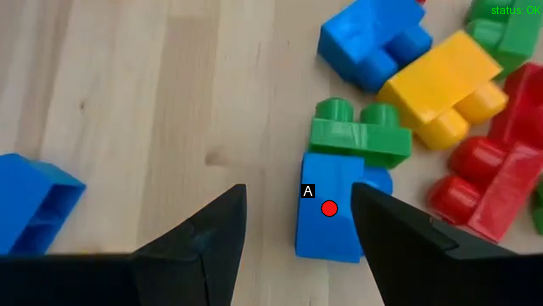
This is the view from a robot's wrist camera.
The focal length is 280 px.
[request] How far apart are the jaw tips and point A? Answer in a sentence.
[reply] From the end effector fingertips to point A it is 6.2 centimeters.
